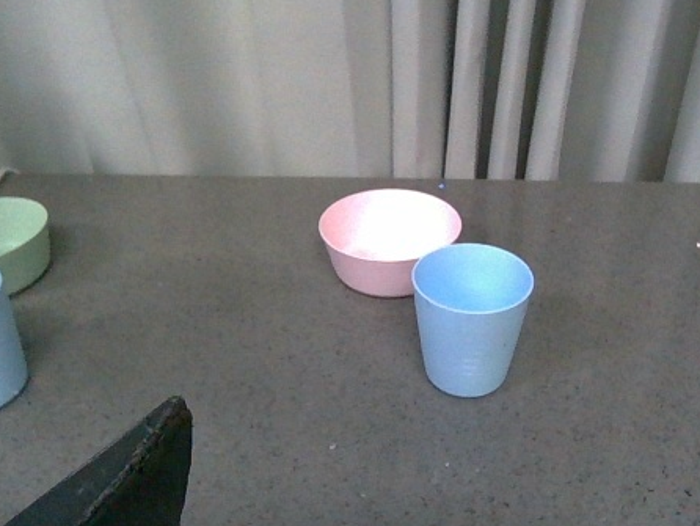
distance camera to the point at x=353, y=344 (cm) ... 46.4
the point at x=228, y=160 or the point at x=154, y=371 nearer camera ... point at x=154, y=371
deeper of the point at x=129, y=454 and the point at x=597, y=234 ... point at x=597, y=234
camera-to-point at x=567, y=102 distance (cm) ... 62.7
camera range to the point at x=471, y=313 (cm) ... 36.2
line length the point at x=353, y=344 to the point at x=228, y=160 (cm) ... 35.2
